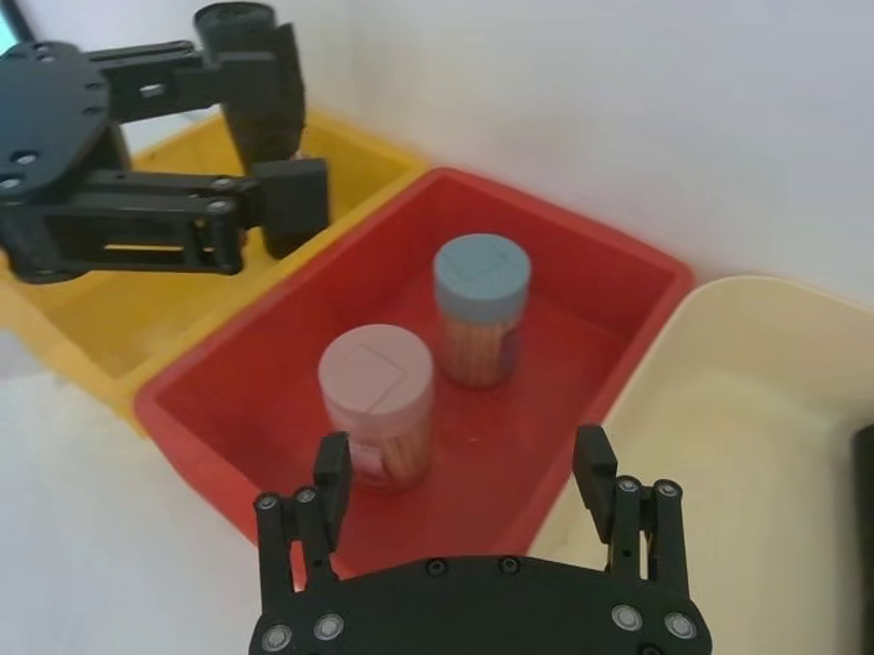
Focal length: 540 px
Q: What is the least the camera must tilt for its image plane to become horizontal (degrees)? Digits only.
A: 40
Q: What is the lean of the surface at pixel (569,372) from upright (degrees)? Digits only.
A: 89
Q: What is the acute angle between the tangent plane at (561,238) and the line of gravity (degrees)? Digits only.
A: 4
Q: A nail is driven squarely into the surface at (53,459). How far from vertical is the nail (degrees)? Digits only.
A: 0
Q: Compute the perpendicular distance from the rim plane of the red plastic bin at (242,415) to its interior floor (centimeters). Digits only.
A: 7.0
